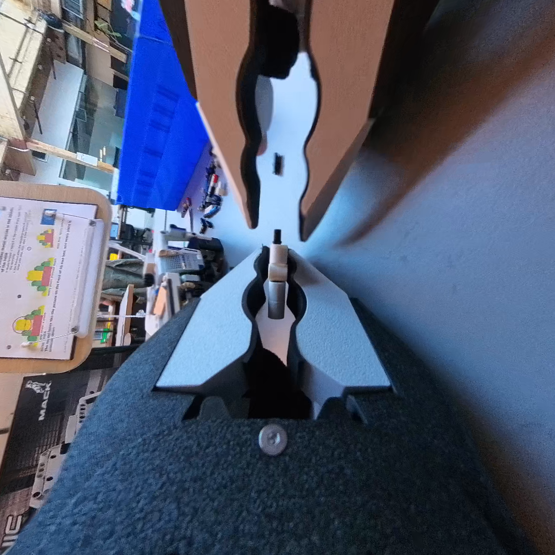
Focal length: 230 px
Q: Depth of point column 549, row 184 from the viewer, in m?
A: Around 0.069 m.
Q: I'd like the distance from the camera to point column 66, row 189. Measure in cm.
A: Around 44.3 cm.
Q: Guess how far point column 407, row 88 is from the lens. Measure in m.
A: Around 0.107 m.
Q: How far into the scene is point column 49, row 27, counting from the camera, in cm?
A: Around 480.4 cm.
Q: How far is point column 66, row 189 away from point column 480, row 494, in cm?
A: Around 62.9 cm.
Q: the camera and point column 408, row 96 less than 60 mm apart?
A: No.
